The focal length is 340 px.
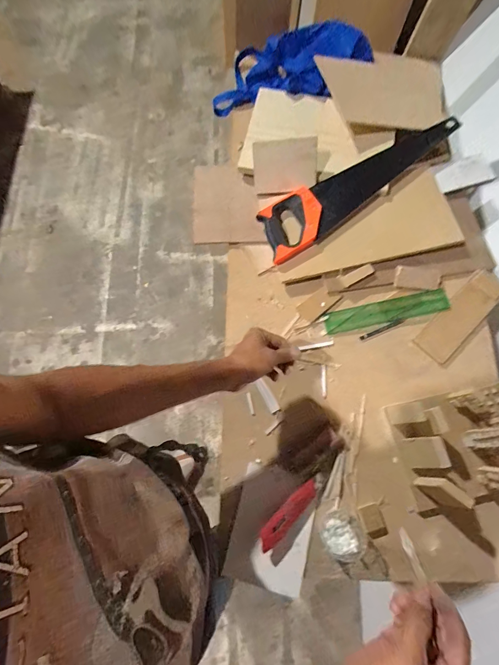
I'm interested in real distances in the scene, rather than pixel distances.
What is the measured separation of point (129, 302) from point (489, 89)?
1506 millimetres

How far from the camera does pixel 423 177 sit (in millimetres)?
731

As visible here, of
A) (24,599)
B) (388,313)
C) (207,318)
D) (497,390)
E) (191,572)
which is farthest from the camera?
(207,318)

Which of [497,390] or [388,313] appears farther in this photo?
[388,313]

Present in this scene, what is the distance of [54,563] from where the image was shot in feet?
0.697

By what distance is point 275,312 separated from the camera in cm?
68.4

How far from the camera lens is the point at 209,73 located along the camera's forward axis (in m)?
1.575

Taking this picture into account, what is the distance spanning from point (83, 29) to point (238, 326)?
154.5 centimetres

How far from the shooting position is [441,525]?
1.939 feet

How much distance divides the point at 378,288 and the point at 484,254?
0.868ft

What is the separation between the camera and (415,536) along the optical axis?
1.862ft

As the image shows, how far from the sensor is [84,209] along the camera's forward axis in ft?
5.443

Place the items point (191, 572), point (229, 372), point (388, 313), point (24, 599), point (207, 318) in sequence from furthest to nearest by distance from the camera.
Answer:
1. point (207, 318)
2. point (388, 313)
3. point (229, 372)
4. point (191, 572)
5. point (24, 599)

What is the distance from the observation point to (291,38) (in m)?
0.749

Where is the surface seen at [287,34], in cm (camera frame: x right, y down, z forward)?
(8.1, -63.8, 74.9)

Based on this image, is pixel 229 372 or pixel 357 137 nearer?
pixel 229 372

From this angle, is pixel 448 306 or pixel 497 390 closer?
pixel 497 390

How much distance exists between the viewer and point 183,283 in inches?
61.51

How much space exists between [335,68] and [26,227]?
1.562 m

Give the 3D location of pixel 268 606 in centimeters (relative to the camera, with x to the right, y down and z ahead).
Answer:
(6.7, 97.5, 118.5)

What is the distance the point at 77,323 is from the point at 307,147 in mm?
1262

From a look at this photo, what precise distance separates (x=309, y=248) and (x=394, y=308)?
0.209 meters

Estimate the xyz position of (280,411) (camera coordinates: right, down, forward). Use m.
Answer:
(0.057, 0.147, 0.629)
